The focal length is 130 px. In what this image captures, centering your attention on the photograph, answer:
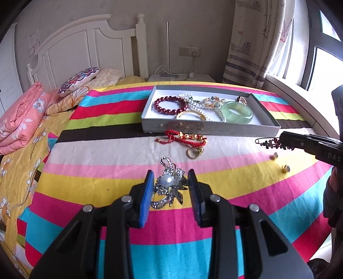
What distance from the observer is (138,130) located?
9.69 inches

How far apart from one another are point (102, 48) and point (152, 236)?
123.3cm

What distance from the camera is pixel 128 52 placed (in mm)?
851

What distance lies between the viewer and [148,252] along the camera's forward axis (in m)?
0.103

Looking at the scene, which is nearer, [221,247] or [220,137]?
[221,247]

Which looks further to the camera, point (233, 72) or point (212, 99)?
point (233, 72)

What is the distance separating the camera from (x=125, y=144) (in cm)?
22.1

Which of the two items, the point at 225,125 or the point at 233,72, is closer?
the point at 225,125

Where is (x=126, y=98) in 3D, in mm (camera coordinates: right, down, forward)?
(-126, -123, 352)

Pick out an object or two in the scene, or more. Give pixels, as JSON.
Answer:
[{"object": "gold ring", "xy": [194, 152]}, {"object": "red cord bracelet", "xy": [186, 137]}]

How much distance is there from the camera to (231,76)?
0.746 meters

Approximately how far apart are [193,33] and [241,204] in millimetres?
1151

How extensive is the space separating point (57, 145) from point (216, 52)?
1.208m

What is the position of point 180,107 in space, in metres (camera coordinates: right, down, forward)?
(0.021, -0.079, 0.300)

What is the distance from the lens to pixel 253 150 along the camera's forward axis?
20.6 cm

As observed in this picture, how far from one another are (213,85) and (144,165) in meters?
0.391

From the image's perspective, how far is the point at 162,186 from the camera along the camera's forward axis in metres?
0.117

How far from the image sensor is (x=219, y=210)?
0.214 ft
